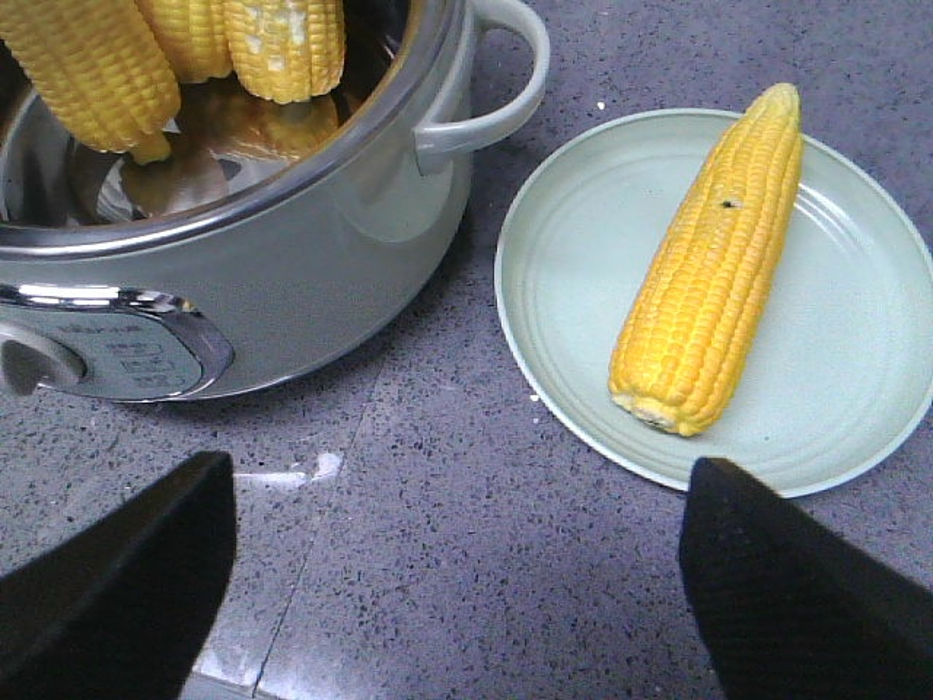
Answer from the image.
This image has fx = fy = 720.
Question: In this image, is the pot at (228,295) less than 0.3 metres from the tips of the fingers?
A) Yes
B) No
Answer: A

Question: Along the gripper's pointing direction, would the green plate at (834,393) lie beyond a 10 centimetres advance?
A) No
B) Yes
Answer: B

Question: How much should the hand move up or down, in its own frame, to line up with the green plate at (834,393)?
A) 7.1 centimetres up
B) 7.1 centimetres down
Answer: B

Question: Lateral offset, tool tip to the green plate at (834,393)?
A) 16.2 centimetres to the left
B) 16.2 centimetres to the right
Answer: B

